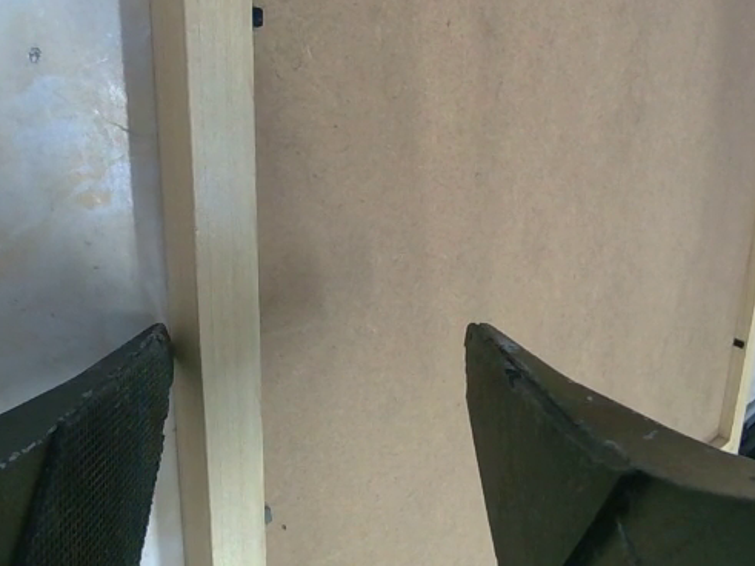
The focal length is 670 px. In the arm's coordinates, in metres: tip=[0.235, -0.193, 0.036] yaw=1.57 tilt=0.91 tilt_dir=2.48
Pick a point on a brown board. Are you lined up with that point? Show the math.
Brown board: at (517, 43)
Going straight down, the gripper lands at: (272, 322)
Gap right in the picture ≈ 0.086 m
Gap up in the picture ≈ 0.071 m
Picture right, in the arm's axes = (cos(yaw), sin(yaw)) = (cos(1.57), sin(1.57)) = (0.001, 1.000)
Picture up, in the arm's axes = (-sin(yaw), cos(yaw)) = (-1.000, 0.001)
Move = gap right * picture right + gap up * picture up = 0.086 * (0.001, 1.000) + 0.071 * (-1.000, 0.001) = (-0.071, 0.086) m
New position = tip + move = (0.235, -0.193) + (-0.071, 0.086) = (0.164, -0.107) m
Distance to move = sqrt((-0.071)^2 + 0.086^2) = 0.112 m
Lined up (within 0.02 m)? 0.112 >= 0.02, so no
